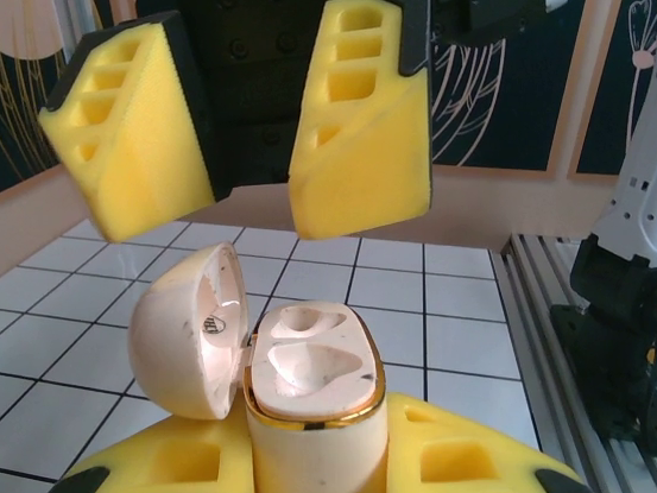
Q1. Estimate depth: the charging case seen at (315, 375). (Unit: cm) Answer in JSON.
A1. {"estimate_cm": 7.8}

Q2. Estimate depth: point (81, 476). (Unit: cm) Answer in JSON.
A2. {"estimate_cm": 5.9}

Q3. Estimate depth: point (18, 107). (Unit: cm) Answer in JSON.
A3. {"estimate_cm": 66.2}

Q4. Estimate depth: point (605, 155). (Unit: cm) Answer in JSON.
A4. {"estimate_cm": 71.9}

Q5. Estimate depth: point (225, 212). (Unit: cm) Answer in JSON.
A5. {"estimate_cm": 86.8}

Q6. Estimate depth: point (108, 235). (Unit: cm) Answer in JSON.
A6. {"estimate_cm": 10.1}

